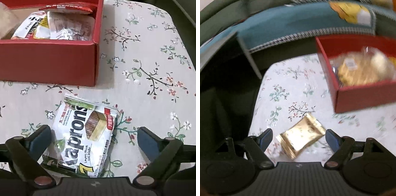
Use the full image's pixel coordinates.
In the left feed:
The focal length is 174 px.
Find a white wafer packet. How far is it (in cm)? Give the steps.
Position in the image: (84, 137)
Edges: (52, 127), (109, 145)
Size in the image = sqrt((109 - 52)^2 + (145 - 127)^2) = 60 px
Actual size ≈ 5.6 cm
Distance from the camera = focal length * actual size / size in the image = 174 * 5.6 / 60 = 16.2 cm
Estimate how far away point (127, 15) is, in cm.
27.8
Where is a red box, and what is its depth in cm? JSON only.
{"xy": [14, 63], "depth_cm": 17.0}
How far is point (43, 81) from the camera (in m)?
0.197
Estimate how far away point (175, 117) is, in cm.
18.0
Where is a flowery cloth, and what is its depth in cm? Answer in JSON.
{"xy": [153, 44], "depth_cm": 24.0}
